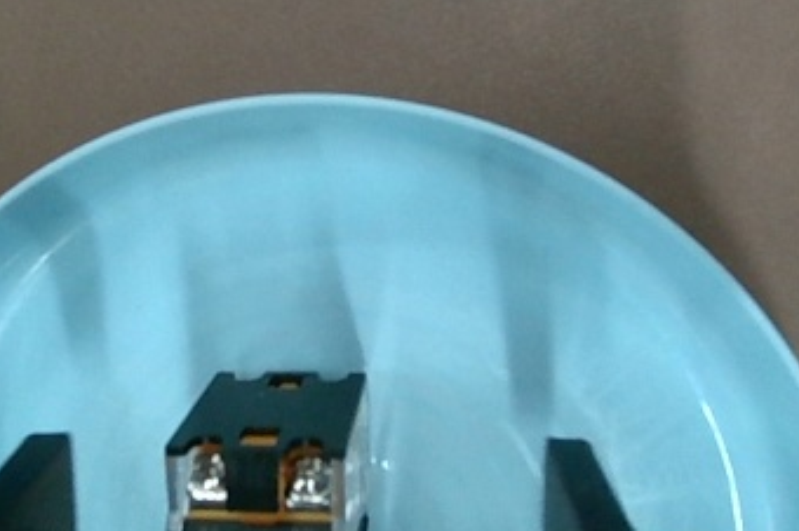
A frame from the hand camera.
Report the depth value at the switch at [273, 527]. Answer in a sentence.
Seen from the camera, the switch at [273, 527] lies at a depth of 14.5 cm.
